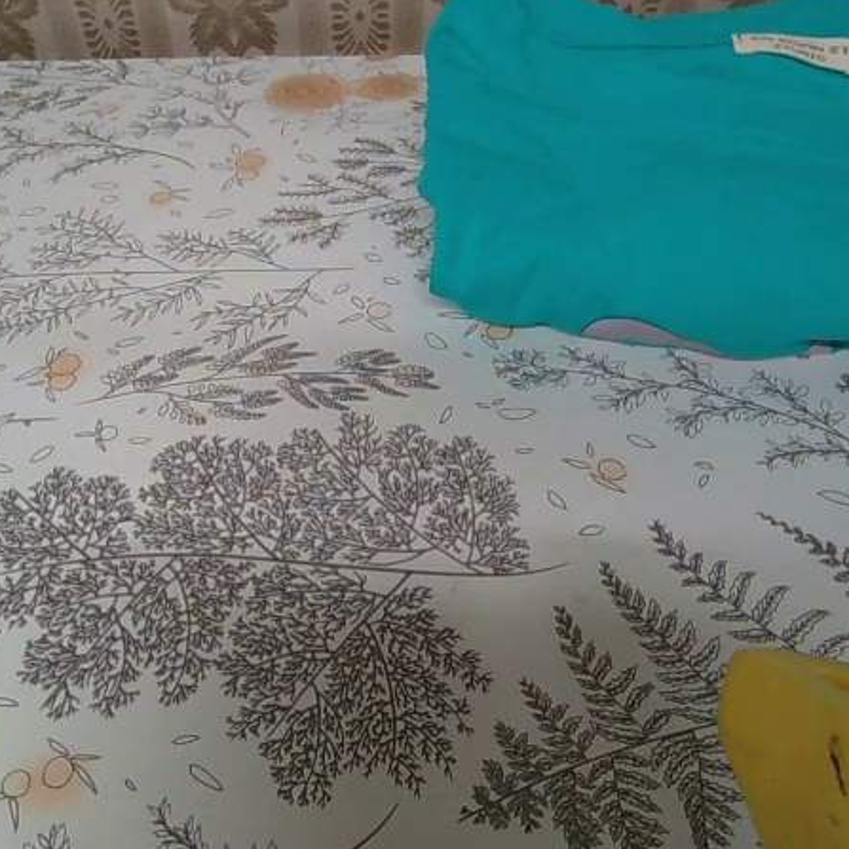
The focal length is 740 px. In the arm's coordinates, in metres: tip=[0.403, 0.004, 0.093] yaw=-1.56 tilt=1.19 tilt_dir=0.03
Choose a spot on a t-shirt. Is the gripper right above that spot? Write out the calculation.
T-shirt: at (639, 181)
Going straight down, the gripper lands at: (371, 843)
Gap right in the picture ≈ 0.089 m
Gap up in the picture ≈ 0.162 m
Picture right, in the arm's axes = (cos(yaw), sin(yaw)) = (cos(-1.56), sin(-1.56)) = (0.011, -1.000)
Picture up, in the arm's axes = (-sin(yaw), cos(yaw)) = (1.000, 0.011)
Move = gap right · picture right + gap up · picture up = 0.089 · (0.011, -1.000) + 0.162 · (1.000, 0.011) = (0.163, -0.087) m
New position = tip + move = (0.403, 0.004) + (0.163, -0.087) = (0.566, -0.083) m
Length of the move = √(0.163² + (-0.087)²) = 0.185 m
Lined up (within 0.02 m)? 0.185 ≥ 0.02, so no
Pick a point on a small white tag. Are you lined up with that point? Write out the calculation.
Small white tag: at (838, 56)
Going straight down, the gripper lands at: (371, 843)
Gap right in the picture ≈ 0.155 m
Gap up in the picture ≈ 0.195 m
Picture right, in the arm's axes = (cos(yaw), sin(yaw)) = (cos(-1.56), sin(-1.56)) = (0.011, -1.000)
Picture up, in the arm's axes = (-sin(yaw), cos(yaw)) = (1.000, 0.011)
Move = gap right · picture right + gap up · picture up = 0.155 · (0.011, -1.000) + 0.195 · (1.000, 0.011) = (0.197, -0.153) m
New position = tip + move = (0.403, 0.004) + (0.197, -0.153) = (0.600, -0.149) m
Length of the move = √(0.197² + (-0.153)²) = 0.249 m
Lined up (within 0.02 m)? 0.249 ≥ 0.02, so no
